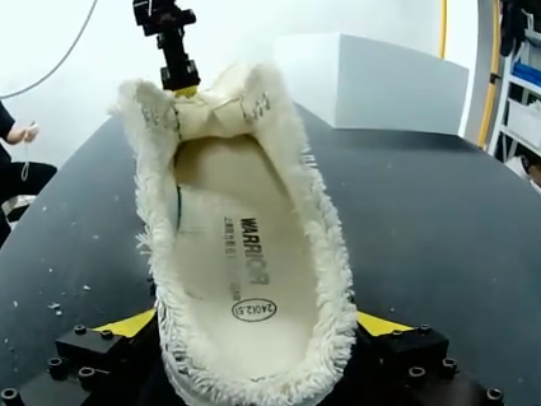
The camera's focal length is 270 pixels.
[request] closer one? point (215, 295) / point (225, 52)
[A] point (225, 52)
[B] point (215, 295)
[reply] B
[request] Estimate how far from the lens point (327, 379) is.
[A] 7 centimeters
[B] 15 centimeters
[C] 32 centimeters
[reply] A
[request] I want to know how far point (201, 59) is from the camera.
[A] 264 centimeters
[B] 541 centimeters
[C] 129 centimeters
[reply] C
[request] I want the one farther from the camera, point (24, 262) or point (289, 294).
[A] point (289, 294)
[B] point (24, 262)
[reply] B
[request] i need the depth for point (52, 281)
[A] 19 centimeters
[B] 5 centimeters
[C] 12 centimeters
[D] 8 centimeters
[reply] C
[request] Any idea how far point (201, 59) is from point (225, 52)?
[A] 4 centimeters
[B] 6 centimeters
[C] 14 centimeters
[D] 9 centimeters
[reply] C
